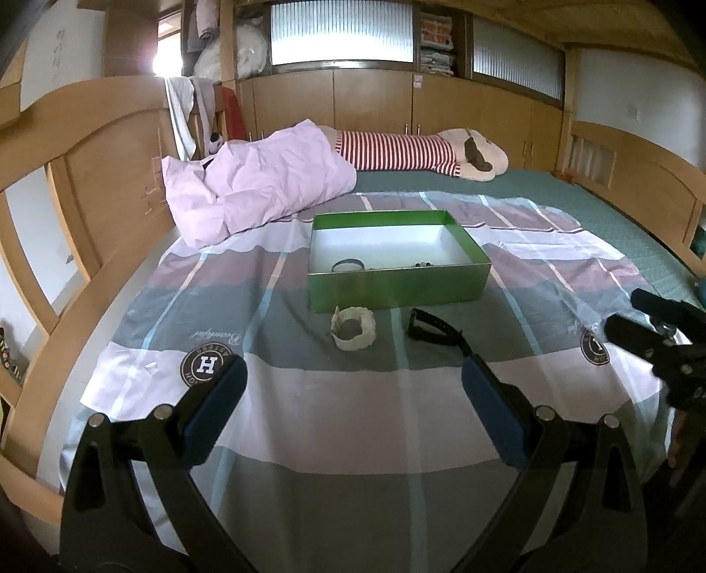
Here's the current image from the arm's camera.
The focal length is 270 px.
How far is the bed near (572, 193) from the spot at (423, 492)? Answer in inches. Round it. around 58 inches
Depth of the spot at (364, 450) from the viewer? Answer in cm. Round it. around 23 centimetres
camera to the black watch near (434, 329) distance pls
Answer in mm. around 363 millimetres
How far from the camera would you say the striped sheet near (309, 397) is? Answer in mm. around 283 millimetres
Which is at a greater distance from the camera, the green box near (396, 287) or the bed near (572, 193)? the bed
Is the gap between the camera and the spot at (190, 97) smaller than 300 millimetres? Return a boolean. false
